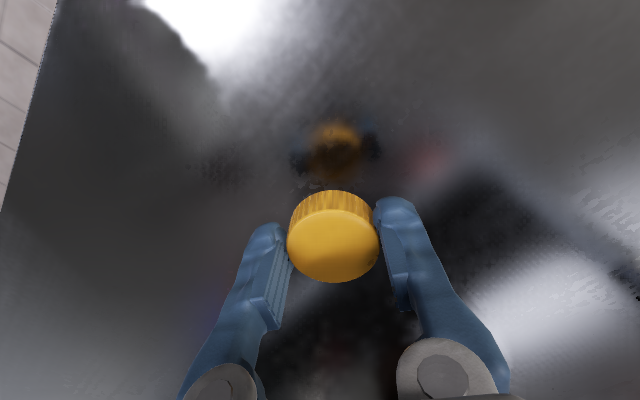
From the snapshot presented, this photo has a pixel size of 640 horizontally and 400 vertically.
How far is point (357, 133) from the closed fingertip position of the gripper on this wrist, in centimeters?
5.4

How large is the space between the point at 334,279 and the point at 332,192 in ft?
0.123

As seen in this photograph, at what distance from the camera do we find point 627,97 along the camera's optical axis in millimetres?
130

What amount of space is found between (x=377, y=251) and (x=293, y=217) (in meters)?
0.037

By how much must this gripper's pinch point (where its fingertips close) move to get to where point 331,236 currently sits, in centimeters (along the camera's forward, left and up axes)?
(-1.2, 0.1, 0.0)

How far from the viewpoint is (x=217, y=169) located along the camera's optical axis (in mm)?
158

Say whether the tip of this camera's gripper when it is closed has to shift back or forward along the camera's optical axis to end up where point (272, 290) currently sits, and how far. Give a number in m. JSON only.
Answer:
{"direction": "back", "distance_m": 0.026}

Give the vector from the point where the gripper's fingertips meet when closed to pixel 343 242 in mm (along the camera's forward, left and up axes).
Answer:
(-10, -4, -3)

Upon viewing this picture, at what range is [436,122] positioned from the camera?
0.140 meters

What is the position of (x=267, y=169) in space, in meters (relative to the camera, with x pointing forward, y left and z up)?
(0.156, 0.029, 0.017)

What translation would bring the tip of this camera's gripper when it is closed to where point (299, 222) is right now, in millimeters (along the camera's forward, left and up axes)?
(-14, 13, 6)

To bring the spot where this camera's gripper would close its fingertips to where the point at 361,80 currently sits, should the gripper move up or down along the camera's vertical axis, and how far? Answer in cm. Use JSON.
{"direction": "up", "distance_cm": 6.9}

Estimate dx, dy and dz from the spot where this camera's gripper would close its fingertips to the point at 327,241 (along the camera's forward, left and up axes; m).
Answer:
(-0.010, 0.002, -0.002)

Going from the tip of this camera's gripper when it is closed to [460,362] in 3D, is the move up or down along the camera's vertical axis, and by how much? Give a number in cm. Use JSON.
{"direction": "down", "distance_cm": 1.8}

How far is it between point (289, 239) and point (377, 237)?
0.113 feet

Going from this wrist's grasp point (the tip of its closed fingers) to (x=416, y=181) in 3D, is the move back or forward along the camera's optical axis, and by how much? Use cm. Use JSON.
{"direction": "forward", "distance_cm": 3.4}

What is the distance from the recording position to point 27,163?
161 mm

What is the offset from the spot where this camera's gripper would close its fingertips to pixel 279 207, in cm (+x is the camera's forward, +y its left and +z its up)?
(4.6, 2.9, 1.0)

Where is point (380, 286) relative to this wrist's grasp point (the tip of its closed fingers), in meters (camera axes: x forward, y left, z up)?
(0.075, -0.037, -0.046)

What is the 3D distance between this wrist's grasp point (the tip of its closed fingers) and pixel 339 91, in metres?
0.067
